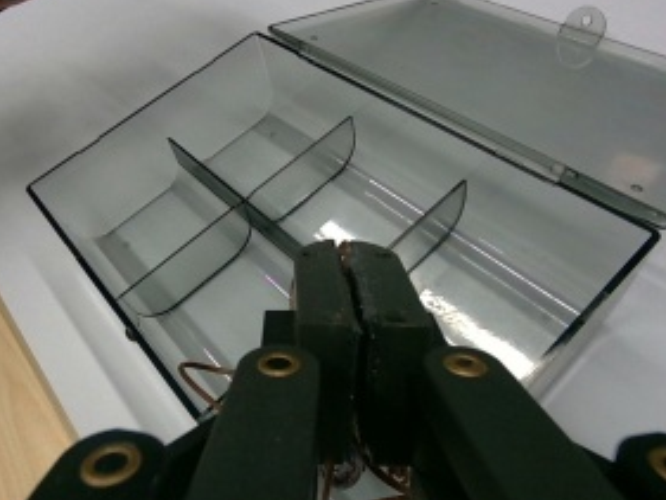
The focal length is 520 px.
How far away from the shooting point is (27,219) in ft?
0.826

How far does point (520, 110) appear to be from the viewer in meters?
0.240

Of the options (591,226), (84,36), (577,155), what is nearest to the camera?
(591,226)

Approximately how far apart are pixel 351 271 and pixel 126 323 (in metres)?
0.087

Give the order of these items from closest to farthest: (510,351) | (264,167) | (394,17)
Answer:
(510,351) < (264,167) < (394,17)

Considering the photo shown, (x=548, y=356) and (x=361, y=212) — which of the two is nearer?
(x=548, y=356)

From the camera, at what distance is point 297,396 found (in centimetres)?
6.4

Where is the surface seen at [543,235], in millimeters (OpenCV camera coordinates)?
(79, -5, 199)

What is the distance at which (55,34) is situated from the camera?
36.1 centimetres

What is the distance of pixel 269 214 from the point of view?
0.704 ft

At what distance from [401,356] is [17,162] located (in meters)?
0.286

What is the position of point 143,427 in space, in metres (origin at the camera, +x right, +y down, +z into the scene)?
(-0.067, 0.063, 0.178)

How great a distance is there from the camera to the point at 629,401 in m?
0.161

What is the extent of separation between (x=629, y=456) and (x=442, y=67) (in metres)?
0.237

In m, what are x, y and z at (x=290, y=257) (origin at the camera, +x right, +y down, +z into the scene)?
(-0.017, 0.003, 0.202)

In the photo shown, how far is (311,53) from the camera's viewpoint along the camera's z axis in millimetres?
215

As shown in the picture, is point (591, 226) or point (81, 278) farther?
point (81, 278)

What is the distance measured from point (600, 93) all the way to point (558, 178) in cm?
10.6

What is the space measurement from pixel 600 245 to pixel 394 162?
3.41 inches

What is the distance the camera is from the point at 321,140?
211 millimetres

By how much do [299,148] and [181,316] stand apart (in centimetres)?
9.8

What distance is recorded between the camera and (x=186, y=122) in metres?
0.230

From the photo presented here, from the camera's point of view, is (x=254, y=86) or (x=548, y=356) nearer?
(x=548, y=356)
